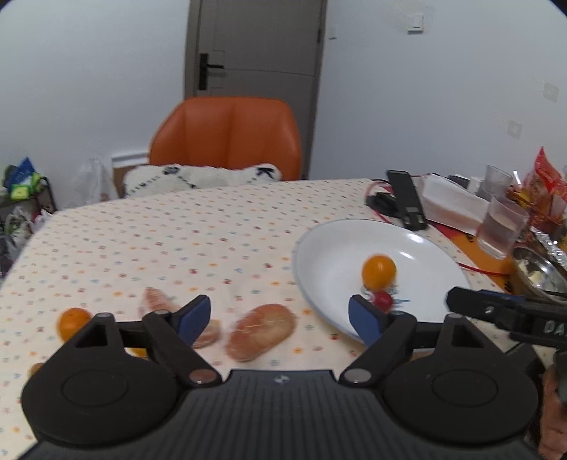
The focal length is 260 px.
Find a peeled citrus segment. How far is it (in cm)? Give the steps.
Position in the image: (261, 332)
Edges: (246, 313), (271, 349)
Size in pixels = sqrt((271 - 246)^2 + (349 - 313)^2) = 44 px
True size ≈ 3.7 cm
Depth = focal length * true size / size in pixels = 260 * 3.7 / 44 = 21.9 cm
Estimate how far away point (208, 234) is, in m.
0.352
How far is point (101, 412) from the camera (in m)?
0.038
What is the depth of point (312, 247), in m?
0.294
